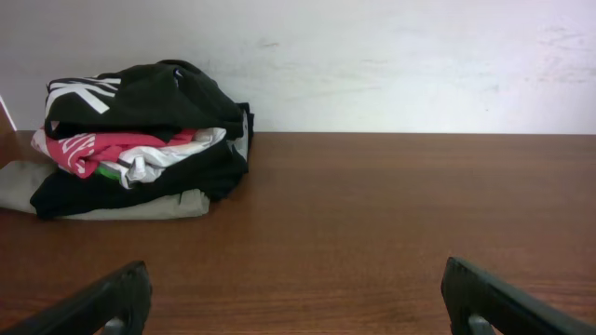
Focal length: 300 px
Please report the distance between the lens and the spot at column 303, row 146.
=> It's roughly 577 millimetres from the lens.
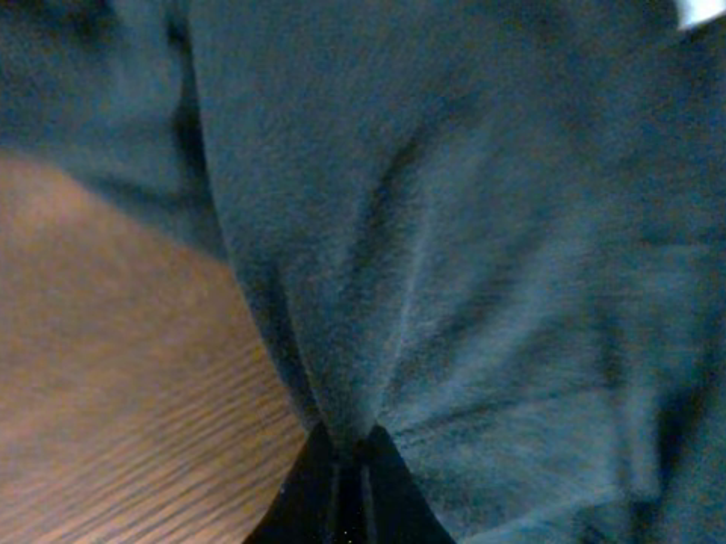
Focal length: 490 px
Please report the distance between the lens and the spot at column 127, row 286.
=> It's roughly 123 millimetres from the lens.
